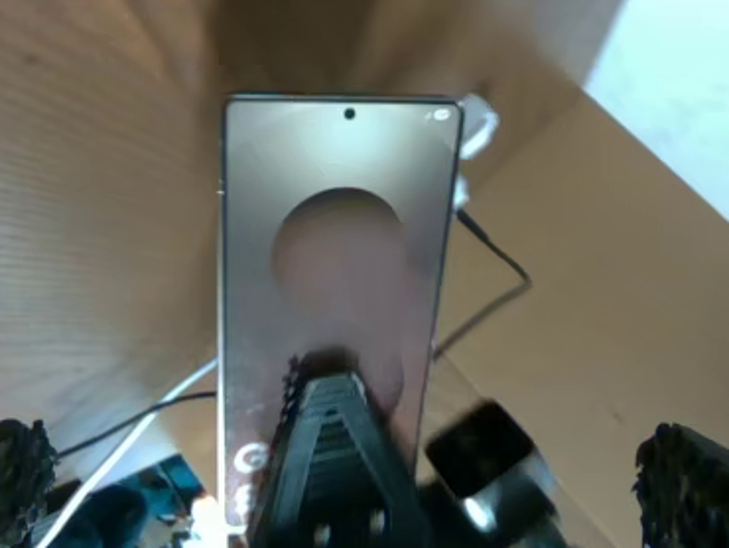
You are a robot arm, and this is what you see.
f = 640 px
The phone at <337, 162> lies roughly 4.4 in from the fingertips.
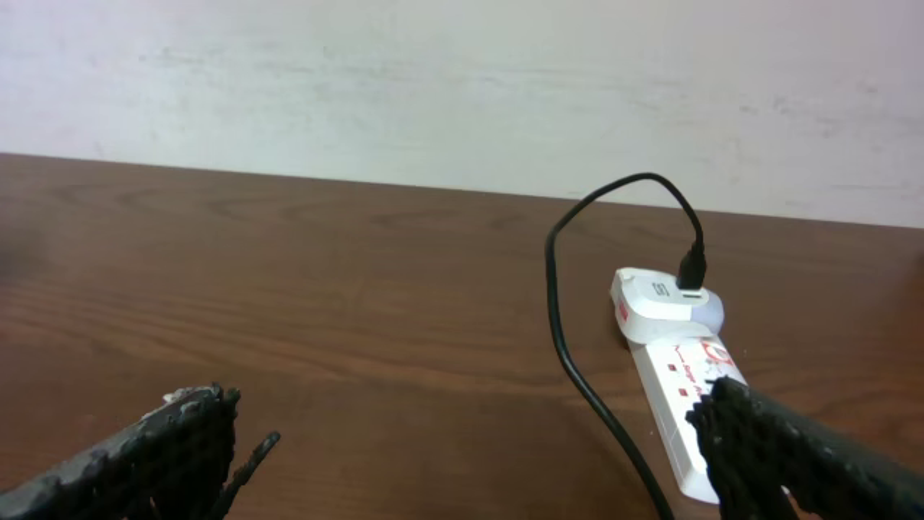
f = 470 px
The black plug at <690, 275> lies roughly 11.6 in from the fingertips.
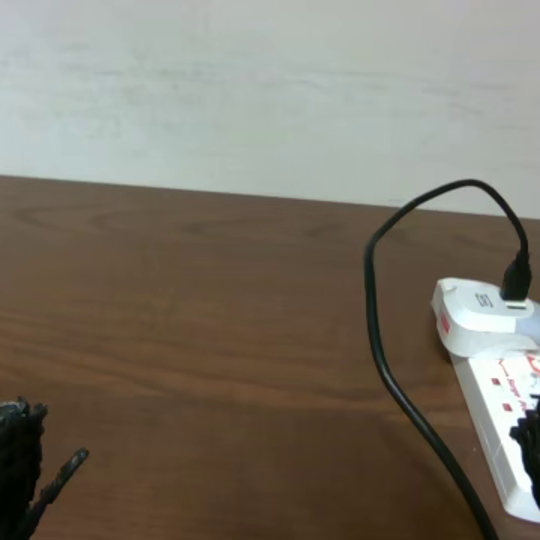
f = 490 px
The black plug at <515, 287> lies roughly 11.6 in from the fingertips.
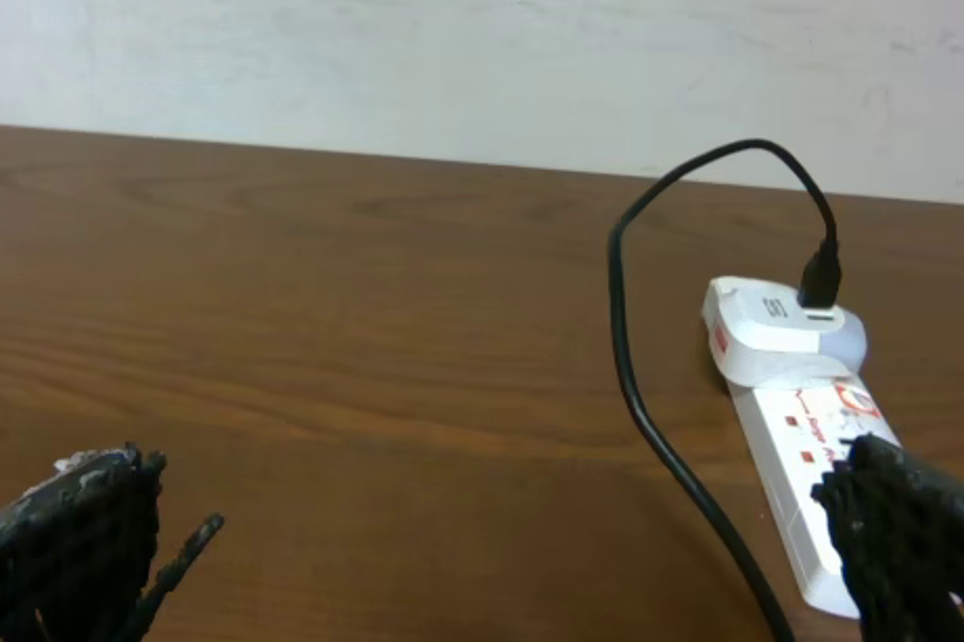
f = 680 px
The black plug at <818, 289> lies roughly 11.6 in from the fingertips.
